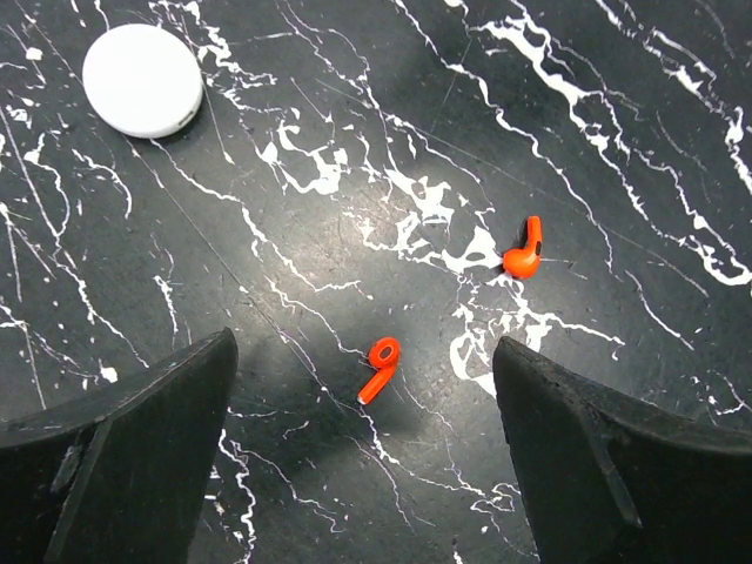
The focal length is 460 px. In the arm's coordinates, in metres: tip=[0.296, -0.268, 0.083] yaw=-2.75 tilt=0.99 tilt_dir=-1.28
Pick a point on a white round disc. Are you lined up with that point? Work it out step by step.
White round disc: pixel (142, 75)
Going straight down, the gripper lands at: (344, 341)
Error right in the image ≈ -0.090 m
Error up in the image ≈ 0.115 m
Image right, in the arm's axes = (cos(yaw), sin(yaw)) = (cos(-2.75), sin(-2.75)) = (-0.924, -0.382)
Image up, in the arm's axes = (-sin(yaw), cos(yaw)) = (0.382, -0.924)
Move = error right × image right + error up × image up = -0.090 × (-0.924, -0.382) + 0.115 × (0.382, -0.924) = (0.127, -0.072) m
Goal = tip + move = (0.296, -0.268) + (0.127, -0.072) = (0.423, -0.340) m
Distance to move = √(0.127² + (-0.072)²) = 0.146 m
Lined up (within 0.02 m)? 0.146 ≥ 0.02, so no
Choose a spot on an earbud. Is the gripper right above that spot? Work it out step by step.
Earbud: pixel (521, 263)
Going straight down, the gripper lands at: (344, 341)
Error right in the image ≈ 0.083 m
Error up in the image ≈ 0.037 m
Image right, in the arm's axes = (cos(yaw), sin(yaw)) = (cos(-2.75), sin(-2.75)) = (-0.924, -0.382)
Image up, in the arm's axes = (-sin(yaw), cos(yaw)) = (0.382, -0.924)
Move = error right × image right + error up × image up = 0.083 × (-0.924, -0.382) + 0.037 × (0.382, -0.924) = (-0.063, -0.066) m
Goal = tip + move = (0.296, -0.268) + (-0.063, -0.066) = (0.233, -0.334) m
Distance to move = √((-0.063)² + (-0.066)²) = 0.091 m
Lined up (within 0.02 m)? 0.091 ≥ 0.02, so no
